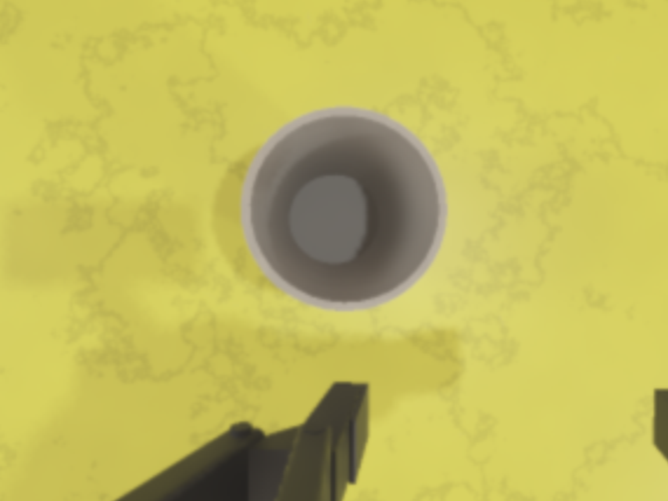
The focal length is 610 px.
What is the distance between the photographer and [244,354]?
305 mm

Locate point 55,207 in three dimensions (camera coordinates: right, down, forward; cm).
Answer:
(-12.4, -2.1, 30.1)

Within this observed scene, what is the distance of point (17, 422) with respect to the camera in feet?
0.990

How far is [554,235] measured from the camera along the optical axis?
0.311 meters

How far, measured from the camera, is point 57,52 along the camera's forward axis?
300 mm

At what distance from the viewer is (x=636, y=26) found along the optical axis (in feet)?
1.022

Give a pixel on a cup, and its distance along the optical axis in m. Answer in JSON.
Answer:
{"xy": [343, 209], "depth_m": 0.302}

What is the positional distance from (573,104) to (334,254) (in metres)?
0.152

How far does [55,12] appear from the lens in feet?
0.984

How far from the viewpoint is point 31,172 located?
0.300 m

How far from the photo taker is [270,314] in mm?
306

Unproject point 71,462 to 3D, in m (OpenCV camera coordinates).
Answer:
(-0.116, 0.095, 0.303)
